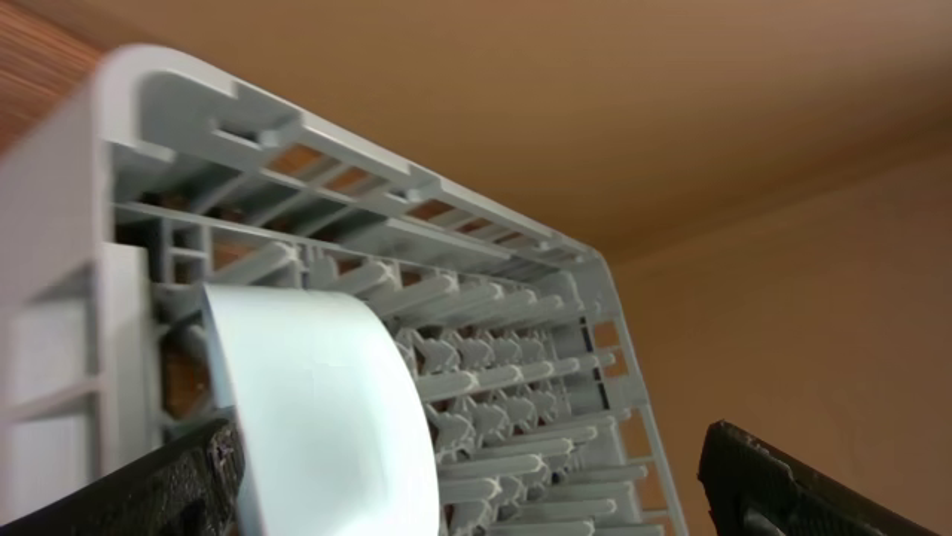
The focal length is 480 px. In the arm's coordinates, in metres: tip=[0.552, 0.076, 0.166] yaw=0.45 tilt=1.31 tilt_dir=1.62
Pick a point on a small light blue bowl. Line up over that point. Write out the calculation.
Small light blue bowl: pixel (320, 410)
Going straight down, the gripper lands at: (334, 472)
Offset right in the image ≈ -0.006 m
Offset up in the image ≈ 0.014 m
Image right, in the arm's axes = (cos(yaw), sin(yaw)) = (cos(0.45), sin(0.45)) = (0.900, 0.435)
Image up, in the arm's axes = (-sin(yaw), cos(yaw)) = (-0.435, 0.900)
Move = offset right × image right + offset up × image up = -0.006 × (0.900, 0.435) + 0.014 × (-0.435, 0.900) = (-0.011, 0.010) m
Target = tip + move = (0.552, 0.076) + (-0.011, 0.010) = (0.541, 0.086) m
Distance to move = √((-0.011)² + 0.010²) = 0.015 m
Lined up before moving (within 0.02 m)? 0.015 < 0.02, so yes
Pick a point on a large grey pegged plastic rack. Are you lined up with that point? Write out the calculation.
Large grey pegged plastic rack: pixel (506, 300)
Going straight down, the gripper lands at: (334, 472)
Offset right in the image ≈ 0.223 m
Offset up in the image ≈ 0.203 m
Image right, in the arm's axes = (cos(yaw), sin(yaw)) = (cos(0.45), sin(0.45)) = (0.900, 0.435)
Image up, in the arm's axes = (-sin(yaw), cos(yaw)) = (-0.435, 0.900)
Move = offset right × image right + offset up × image up = 0.223 × (0.900, 0.435) + 0.203 × (-0.435, 0.900) = (0.112, 0.280) m
Target = tip + move = (0.552, 0.076) + (0.112, 0.280) = (0.664, 0.356) m
Distance to move = √(0.112² + 0.280²) = 0.302 m
Lined up (within 0.02 m)? 0.302 ≥ 0.02, so no
